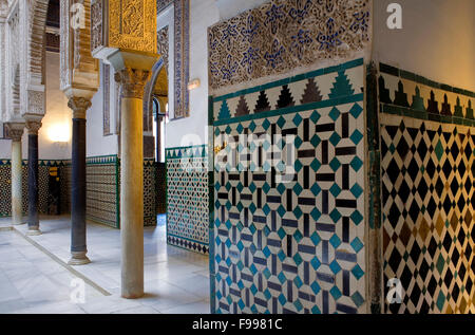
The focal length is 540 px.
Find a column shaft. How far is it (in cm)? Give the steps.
Pixel: (131, 197)
Opposite edges: (131, 97), (131, 296)
Apparent span = 296 - 97 = 199 px
True span ≈ 179.0 cm
Depth = focal length * true span / apparent span = 540 * 179.0 / 199 = 485.7 cm
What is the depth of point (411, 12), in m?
2.139
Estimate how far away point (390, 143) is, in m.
1.981
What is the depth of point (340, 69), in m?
1.975
